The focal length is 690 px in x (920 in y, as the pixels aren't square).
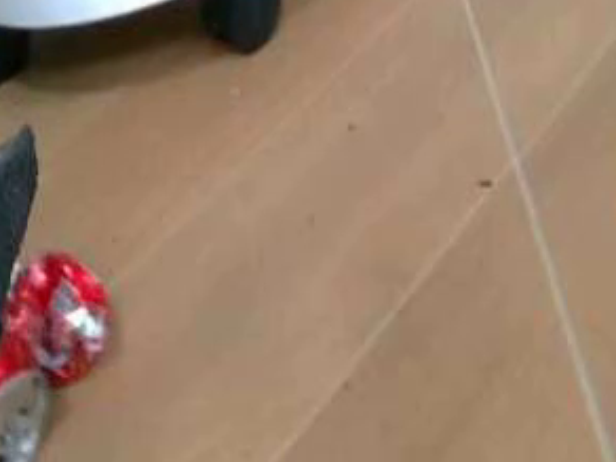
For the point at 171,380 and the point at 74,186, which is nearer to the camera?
the point at 171,380

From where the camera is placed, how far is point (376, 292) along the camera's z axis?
1.244 feet

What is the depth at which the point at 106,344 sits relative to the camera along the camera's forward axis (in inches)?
15.19

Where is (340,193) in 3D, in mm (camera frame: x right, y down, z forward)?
(20, -19, 428)

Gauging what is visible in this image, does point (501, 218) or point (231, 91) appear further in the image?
point (231, 91)

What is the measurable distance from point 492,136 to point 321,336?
6.08 inches

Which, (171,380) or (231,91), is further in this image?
(231,91)

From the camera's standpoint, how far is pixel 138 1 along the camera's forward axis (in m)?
0.47

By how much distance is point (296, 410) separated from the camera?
344mm

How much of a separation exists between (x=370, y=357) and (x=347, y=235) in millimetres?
70

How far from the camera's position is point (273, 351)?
0.37 m

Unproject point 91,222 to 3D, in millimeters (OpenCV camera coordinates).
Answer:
(-145, -5, 450)

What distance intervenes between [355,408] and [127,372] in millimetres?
126

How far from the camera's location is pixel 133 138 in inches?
19.58

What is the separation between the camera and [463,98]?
46.2cm

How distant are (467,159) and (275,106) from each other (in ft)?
0.46

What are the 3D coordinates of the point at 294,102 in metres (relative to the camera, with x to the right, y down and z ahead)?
(-0.010, -0.071, 0.491)

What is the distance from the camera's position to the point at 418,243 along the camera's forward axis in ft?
1.29

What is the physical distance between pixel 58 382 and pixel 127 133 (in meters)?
0.18

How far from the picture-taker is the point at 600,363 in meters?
0.33

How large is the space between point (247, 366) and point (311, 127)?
15.4 cm
